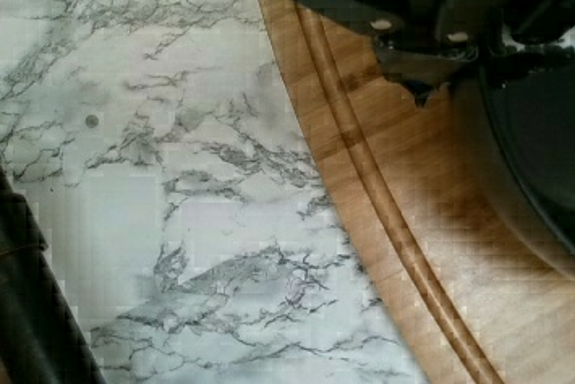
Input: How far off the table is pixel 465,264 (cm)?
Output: 2 cm
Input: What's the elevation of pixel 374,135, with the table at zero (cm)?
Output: 2 cm
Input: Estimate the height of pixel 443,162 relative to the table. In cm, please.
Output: 2 cm
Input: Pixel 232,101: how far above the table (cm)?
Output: 0 cm
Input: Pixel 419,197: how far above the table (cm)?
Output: 2 cm
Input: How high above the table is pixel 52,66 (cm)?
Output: 0 cm
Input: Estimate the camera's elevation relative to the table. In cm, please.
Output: 24 cm
